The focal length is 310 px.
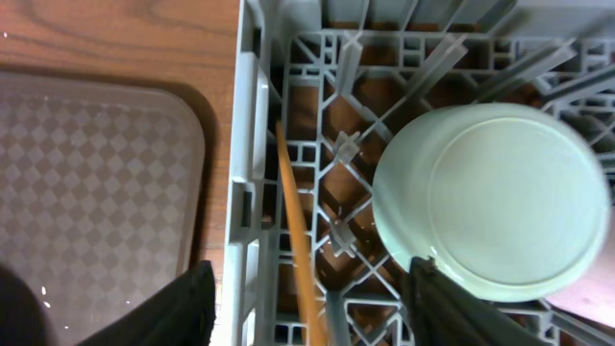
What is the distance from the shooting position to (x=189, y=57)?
26.4cm

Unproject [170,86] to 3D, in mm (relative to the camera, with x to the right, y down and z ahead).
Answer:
(-113, -72, 263)

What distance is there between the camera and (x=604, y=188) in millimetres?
146

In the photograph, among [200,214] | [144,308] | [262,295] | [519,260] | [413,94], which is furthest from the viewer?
[200,214]

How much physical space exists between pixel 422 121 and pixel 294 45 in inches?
4.76

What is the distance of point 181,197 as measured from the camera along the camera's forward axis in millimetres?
254

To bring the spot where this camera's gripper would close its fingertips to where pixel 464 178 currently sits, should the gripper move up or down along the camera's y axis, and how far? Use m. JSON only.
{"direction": "up", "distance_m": 0.032}

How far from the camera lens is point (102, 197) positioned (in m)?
0.257

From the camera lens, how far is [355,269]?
0.798 ft

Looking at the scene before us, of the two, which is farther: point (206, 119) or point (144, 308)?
point (206, 119)

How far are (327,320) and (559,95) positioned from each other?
0.747 feet

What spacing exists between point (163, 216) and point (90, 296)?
8.8 centimetres

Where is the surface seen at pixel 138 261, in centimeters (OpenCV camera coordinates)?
(-13.5, 7.3, 25.2)

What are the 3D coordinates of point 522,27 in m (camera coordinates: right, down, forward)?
(0.155, -0.103, 0.220)

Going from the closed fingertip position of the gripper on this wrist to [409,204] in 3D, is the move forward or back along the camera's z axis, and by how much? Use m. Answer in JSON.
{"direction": "forward", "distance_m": 0.062}

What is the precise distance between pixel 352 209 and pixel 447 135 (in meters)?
0.107

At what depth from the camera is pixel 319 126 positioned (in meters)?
0.237

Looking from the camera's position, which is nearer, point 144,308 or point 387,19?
point 144,308

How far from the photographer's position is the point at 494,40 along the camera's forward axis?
23.4 cm

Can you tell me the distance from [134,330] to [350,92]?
0.666 feet

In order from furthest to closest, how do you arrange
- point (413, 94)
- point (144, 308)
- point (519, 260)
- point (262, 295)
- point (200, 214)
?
1. point (200, 214)
2. point (413, 94)
3. point (262, 295)
4. point (519, 260)
5. point (144, 308)

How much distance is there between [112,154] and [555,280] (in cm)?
30.7

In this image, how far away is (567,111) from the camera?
0.228 metres

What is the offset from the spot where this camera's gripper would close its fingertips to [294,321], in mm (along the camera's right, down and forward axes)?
(-7, 77, 138)

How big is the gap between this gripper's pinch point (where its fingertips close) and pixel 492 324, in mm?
51

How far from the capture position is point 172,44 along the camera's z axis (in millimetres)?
265

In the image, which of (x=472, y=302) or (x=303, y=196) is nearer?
(x=472, y=302)
